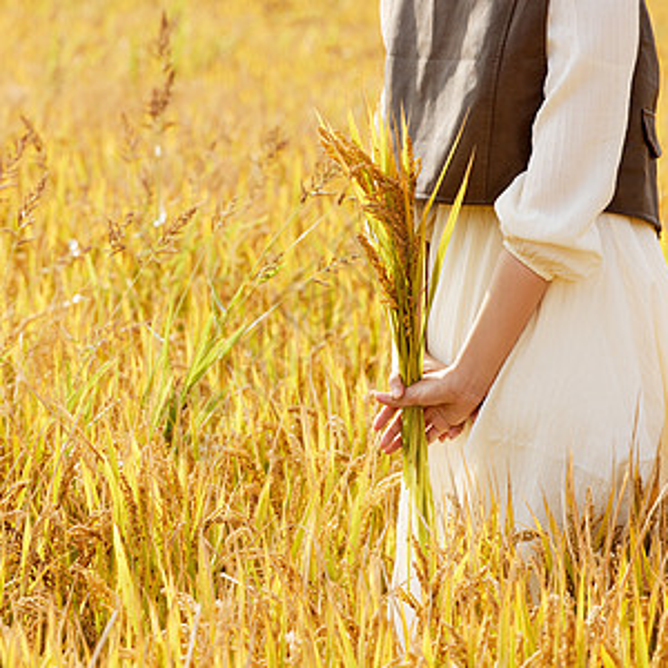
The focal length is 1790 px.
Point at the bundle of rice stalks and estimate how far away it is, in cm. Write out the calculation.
Location: (399, 263)
Edges: (372, 116), (430, 531)
Span in the image = sqrt((430 - 372)**2 + (531 - 116)**2) = 419 px
Physical span ~ 56.8 cm
Depth = focal length * physical span / span in the image = 1790 * 56.8 / 419 = 242.7 cm
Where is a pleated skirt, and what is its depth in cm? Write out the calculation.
Location: (571, 390)
Edges: (397, 622), (655, 234)
Span in the image = sqrt((655 - 397)**2 + (622 - 234)**2) = 466 px
Physical span ~ 64.2 cm
Depth = focal length * physical span / span in the image = 1790 * 64.2 / 466 = 246.6 cm
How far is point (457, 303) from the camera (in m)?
2.537
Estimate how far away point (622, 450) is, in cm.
245.9
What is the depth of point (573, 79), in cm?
230.8
